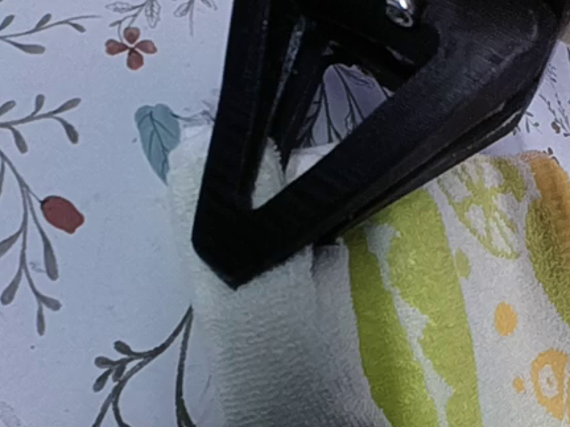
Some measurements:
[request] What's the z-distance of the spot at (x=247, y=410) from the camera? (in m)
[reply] 0.097 m
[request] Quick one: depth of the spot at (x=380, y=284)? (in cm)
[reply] 11.1 cm
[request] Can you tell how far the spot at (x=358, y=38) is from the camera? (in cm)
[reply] 10.3 cm
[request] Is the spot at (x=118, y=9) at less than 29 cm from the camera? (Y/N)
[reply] Y
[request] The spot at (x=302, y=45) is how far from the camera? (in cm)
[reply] 9.9 cm
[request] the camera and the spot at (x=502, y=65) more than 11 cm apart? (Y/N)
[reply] N
